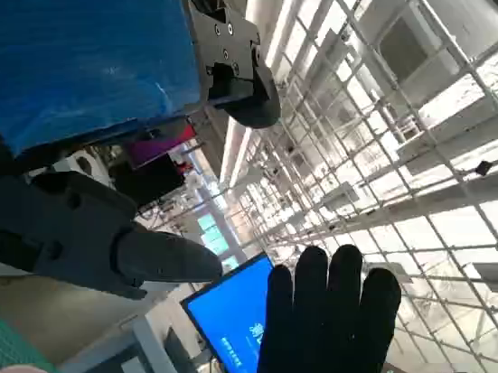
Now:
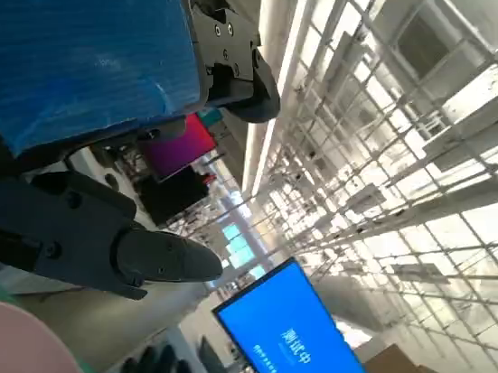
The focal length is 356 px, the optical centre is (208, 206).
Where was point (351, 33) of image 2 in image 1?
[336, 32]
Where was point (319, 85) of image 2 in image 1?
[301, 81]
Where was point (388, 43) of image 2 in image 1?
[370, 45]
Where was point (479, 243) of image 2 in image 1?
[442, 245]
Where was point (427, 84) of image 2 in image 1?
[405, 88]
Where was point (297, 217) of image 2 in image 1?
[272, 211]
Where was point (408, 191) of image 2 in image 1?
[380, 192]
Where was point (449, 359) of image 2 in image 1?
[407, 354]
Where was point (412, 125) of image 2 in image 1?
[388, 128]
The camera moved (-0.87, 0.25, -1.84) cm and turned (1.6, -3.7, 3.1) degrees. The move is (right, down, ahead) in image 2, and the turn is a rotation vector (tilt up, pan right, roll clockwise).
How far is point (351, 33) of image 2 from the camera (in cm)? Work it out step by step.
Same point in image 1: (336, 32)
Lens distortion: small
With the camera's turn undone = (336, 32) rotated by (-1.6, 3.7, -3.1) degrees = (351, 33)
Disparity in x = 351 - 351 = 0 px, too small to triangulate
Depth ≈ 326.2 cm
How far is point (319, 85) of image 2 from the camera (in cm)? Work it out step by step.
Same point in image 1: (301, 81)
Lens distortion: small
With the camera's turn undone = (301, 81) rotated by (-1.6, 3.7, -3.1) degrees = (318, 84)
Disparity in x = 318 - 319 = -1 px, too small to triangulate
Depth ≈ 423.8 cm
